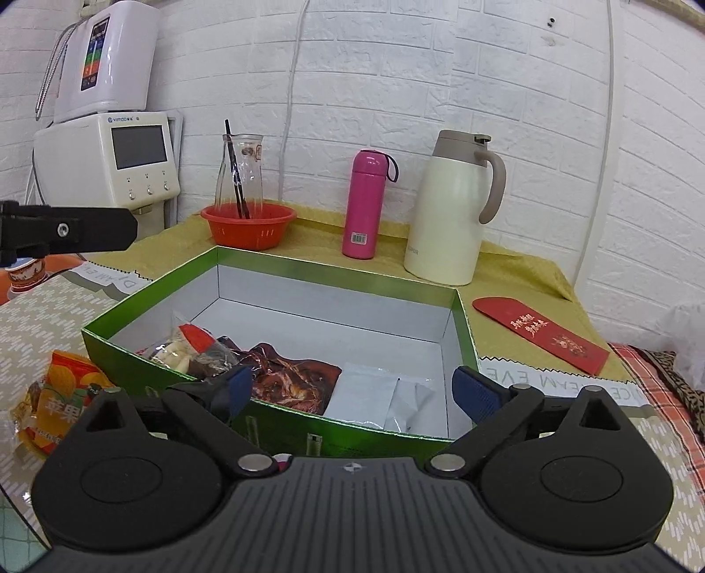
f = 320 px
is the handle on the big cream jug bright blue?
no, it's greyish brown
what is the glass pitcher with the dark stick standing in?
the glass pitcher is standing in a shallow red basket.
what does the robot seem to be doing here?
packing or unpacking snacks from a box
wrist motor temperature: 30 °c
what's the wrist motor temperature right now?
the wrist motor is at 30 °c.
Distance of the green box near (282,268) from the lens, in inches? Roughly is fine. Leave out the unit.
14
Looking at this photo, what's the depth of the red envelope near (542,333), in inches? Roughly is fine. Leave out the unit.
16
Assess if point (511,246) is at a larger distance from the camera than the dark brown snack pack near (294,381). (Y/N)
Y
